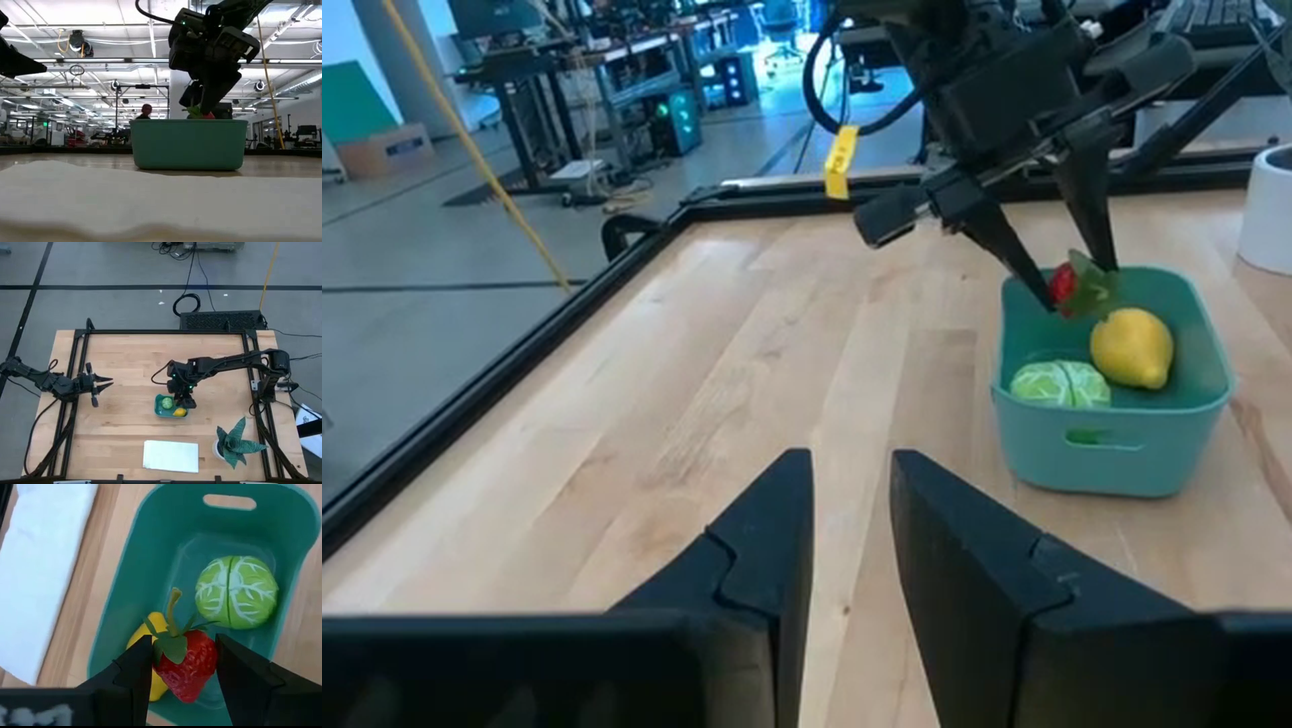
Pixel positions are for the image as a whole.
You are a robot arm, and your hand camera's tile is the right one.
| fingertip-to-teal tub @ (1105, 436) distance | 23.0 centimeters |
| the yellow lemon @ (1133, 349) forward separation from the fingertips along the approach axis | 25.5 centimeters |
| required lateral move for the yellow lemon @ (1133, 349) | right |
